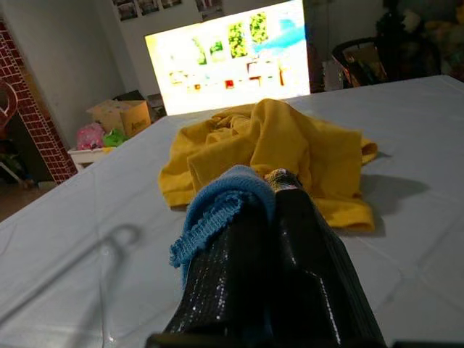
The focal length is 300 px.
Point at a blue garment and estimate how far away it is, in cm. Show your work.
Location: (220, 201)
Edges: (170, 253), (267, 184)
Apparent span = √((267 - 170)² + (253 - 184)²) = 119 px
Actual span ≈ 2.8 cm
Distance from the camera = focal length · actual span / apparent span = 300 · 2.8 / 119 = 7.1 cm
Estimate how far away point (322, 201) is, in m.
0.274
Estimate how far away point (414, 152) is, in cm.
36.9
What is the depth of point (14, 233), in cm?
37.6
